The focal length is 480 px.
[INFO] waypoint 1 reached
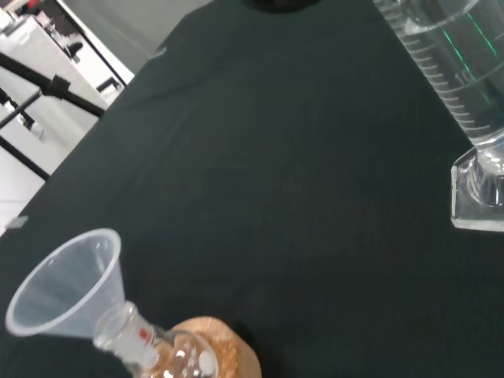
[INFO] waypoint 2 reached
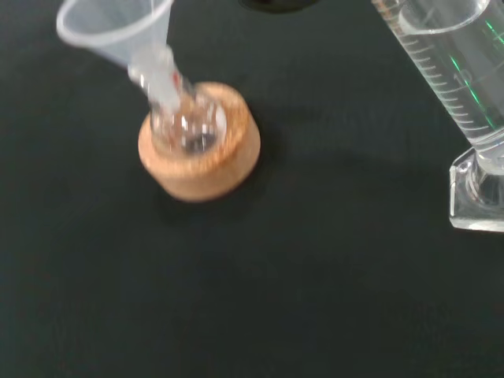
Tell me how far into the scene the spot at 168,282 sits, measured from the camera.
29.8 cm
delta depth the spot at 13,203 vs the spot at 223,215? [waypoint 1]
121.2 cm
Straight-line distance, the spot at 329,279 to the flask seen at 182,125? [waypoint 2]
12.8 cm
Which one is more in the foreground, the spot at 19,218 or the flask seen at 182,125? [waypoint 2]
the flask seen at 182,125
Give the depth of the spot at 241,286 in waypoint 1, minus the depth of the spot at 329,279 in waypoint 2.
9.1 cm
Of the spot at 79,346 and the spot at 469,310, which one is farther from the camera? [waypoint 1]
the spot at 79,346
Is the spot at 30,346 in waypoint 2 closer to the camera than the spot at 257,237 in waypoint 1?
yes
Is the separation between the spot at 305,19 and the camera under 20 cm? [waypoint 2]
no
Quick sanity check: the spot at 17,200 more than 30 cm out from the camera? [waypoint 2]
yes
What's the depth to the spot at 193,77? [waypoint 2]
39.2 cm
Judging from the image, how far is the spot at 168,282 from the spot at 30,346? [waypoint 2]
9.6 cm
